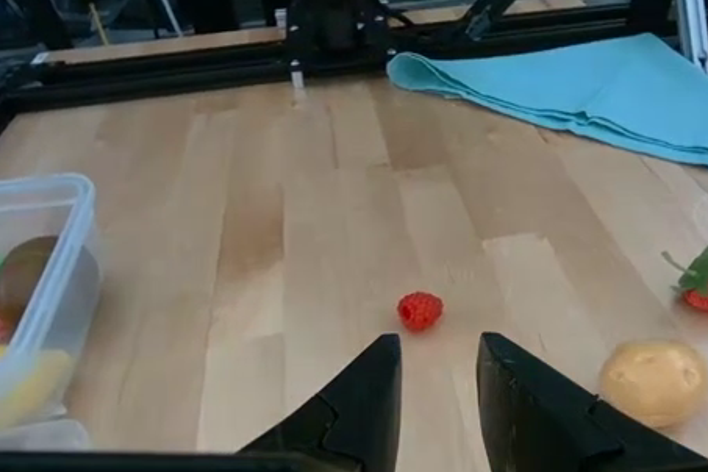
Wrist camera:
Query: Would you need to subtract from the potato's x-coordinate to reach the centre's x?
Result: Yes
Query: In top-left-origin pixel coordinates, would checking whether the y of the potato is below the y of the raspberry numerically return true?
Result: No
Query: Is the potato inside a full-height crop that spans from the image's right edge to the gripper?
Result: Yes
